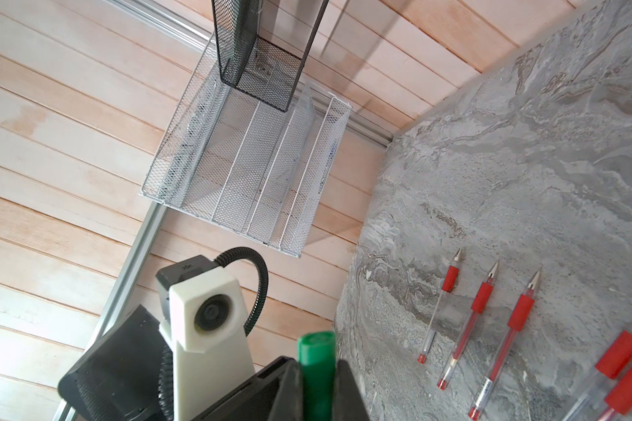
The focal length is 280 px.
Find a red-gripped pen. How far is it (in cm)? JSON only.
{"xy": [480, 302], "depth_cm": 29.4}
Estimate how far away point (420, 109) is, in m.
0.615
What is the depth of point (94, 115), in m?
0.600
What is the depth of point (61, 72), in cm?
59.0
